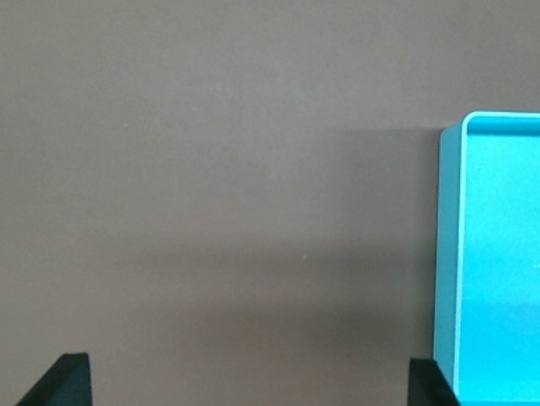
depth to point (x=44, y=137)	0.58 meters.
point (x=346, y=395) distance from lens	0.60 meters.
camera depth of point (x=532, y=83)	0.56 meters.
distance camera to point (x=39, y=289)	0.60 meters.
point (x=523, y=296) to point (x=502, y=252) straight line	0.05 meters.
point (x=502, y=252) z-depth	0.57 meters.
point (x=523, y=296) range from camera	0.58 meters.
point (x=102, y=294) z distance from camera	0.59 meters.
